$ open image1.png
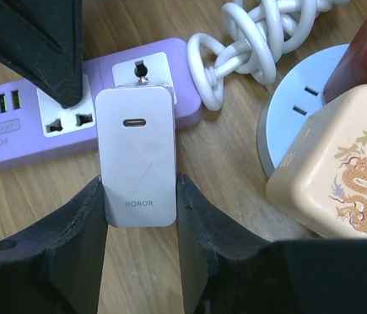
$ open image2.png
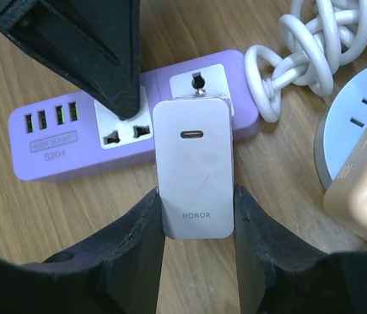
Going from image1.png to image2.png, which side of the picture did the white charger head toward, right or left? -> right
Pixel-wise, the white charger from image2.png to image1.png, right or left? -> left
